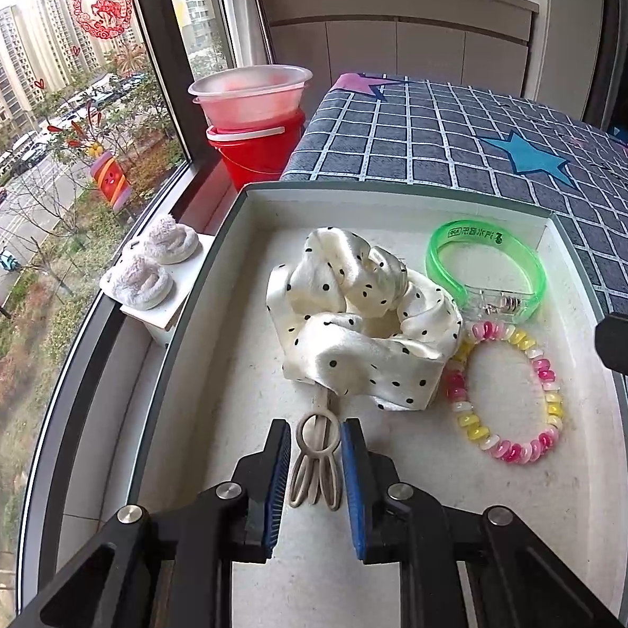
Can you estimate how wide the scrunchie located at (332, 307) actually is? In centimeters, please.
7.1 cm

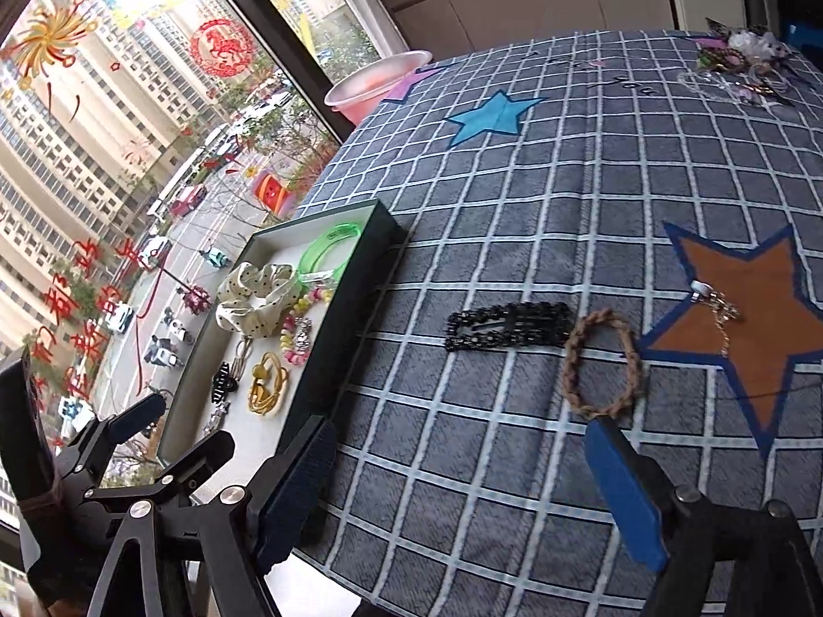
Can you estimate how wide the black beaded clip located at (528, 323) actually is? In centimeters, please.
2.7 cm

